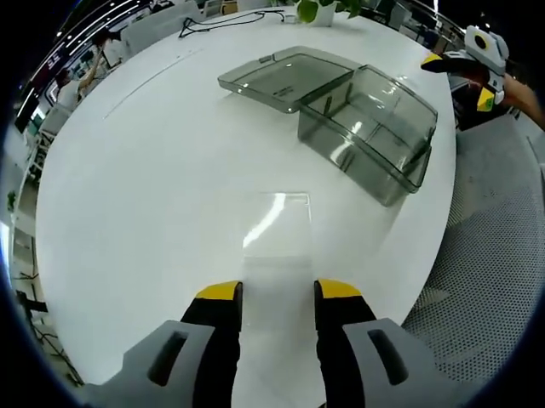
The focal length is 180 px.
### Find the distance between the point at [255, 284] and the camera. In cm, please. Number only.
12.3

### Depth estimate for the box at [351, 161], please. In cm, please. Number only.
13.5

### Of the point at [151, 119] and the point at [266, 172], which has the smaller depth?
point at [266, 172]

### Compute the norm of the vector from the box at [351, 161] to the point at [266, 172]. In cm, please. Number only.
7.4

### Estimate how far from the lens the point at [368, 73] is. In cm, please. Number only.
17.1

